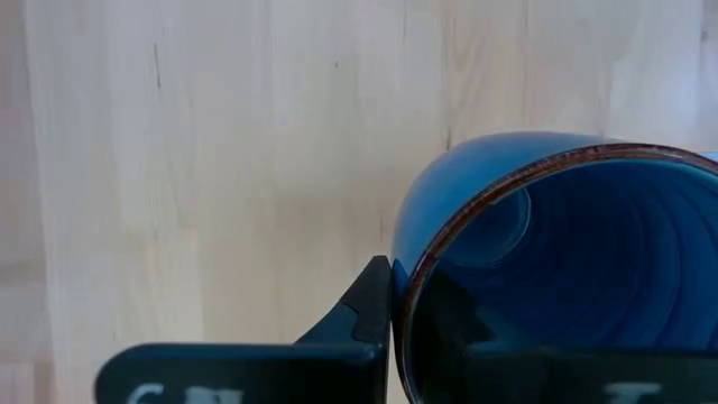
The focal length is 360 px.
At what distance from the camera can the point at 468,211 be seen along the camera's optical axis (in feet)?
0.235

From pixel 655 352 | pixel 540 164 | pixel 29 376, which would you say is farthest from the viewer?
pixel 29 376

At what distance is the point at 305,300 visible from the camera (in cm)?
21.8

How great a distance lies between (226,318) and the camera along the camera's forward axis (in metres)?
0.220

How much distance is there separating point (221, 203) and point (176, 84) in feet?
0.239

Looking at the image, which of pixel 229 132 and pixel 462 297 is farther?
pixel 229 132

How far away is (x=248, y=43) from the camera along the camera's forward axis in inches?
8.07

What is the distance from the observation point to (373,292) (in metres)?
0.079

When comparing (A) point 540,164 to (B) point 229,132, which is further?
(B) point 229,132

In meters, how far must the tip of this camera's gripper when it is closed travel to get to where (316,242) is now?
0.111

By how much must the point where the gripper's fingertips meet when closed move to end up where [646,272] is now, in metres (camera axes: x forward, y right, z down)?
(0.007, 0.082, 0.002)

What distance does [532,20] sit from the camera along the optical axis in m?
0.202

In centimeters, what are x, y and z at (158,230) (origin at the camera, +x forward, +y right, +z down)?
(21.5, -12.1, 1.5)

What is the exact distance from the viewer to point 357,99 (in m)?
0.207

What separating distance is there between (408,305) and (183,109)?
190mm

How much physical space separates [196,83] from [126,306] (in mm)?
141

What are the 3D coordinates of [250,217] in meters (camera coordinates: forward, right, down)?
(0.214, -0.066, 0.007)

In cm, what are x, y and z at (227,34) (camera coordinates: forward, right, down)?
(20.5, -7.7, -9.7)

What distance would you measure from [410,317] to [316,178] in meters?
0.144

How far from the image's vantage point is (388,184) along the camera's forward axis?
21.1 cm

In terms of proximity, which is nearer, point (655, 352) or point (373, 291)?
point (655, 352)

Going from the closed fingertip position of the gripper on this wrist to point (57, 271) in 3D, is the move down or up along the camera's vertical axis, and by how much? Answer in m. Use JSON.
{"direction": "down", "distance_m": 0.021}

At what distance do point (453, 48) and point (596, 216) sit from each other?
0.121m

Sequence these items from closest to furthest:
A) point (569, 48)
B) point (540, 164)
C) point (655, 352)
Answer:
point (655, 352), point (540, 164), point (569, 48)

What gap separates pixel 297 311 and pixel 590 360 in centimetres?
20.0

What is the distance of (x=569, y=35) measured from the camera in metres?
0.202

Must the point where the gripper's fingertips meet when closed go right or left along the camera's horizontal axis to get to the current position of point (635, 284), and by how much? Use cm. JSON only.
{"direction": "right", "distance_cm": 8.0}
